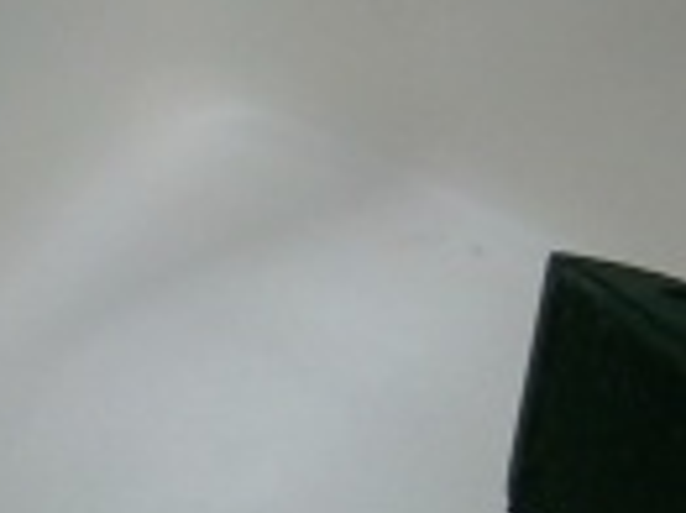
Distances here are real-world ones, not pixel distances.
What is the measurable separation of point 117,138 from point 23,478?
11.4 centimetres

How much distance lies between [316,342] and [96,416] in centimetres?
6.5

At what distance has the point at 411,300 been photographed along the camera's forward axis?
1.083ft

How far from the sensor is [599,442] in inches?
3.98

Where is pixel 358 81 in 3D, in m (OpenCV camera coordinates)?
(0.002, -0.052, 0.363)

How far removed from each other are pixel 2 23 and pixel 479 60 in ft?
0.480

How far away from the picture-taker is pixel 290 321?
313 millimetres

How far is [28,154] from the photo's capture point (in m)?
0.300

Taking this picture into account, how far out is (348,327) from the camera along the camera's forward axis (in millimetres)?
318

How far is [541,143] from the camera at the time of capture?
1.190ft

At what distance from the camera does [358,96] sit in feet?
1.193

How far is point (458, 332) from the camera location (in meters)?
0.327

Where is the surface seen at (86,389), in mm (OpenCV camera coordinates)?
(-64, 33, 282)

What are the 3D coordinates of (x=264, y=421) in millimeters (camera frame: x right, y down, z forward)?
(-20, 42, 290)

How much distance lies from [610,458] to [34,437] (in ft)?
0.643

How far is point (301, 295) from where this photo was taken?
1.049ft
